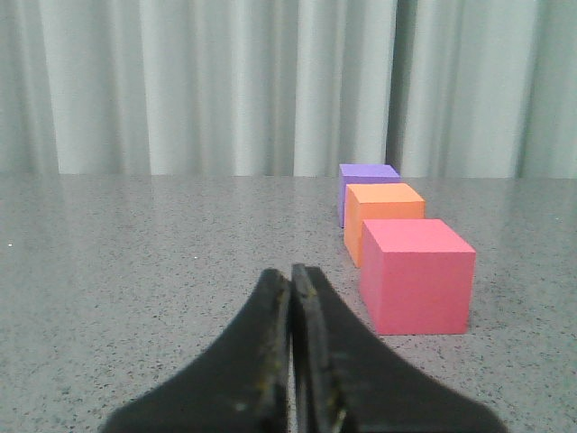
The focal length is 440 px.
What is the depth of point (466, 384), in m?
0.251
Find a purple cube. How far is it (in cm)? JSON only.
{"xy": [352, 173], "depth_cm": 48.4}
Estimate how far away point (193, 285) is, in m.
0.360
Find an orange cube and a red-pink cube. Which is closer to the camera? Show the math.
Orange cube: at (377, 200), depth ≈ 38.1 cm
Red-pink cube: at (417, 270), depth ≈ 28.4 cm
Comparison: 28.4 < 38.1
Closer: red-pink cube
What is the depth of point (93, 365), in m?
0.264
